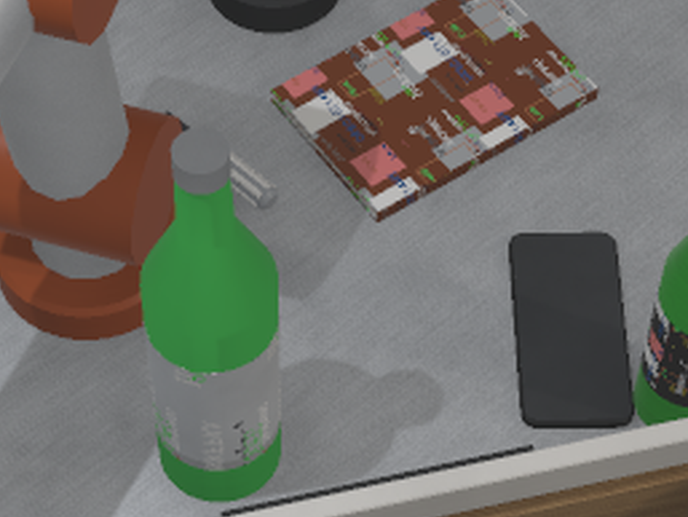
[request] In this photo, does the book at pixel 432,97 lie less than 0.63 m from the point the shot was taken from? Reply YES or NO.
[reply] NO
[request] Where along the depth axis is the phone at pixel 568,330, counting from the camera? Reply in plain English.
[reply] From where the picture was taken, the phone at pixel 568,330 is about 1.38 m away.
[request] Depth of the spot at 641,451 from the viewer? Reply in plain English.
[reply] The depth at the spot at 641,451 is 1.03 m.
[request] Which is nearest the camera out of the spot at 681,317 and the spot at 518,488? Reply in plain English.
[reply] In this photo, of the spot at 681,317 and the spot at 518,488, the one closer to the camera is the spot at 518,488.
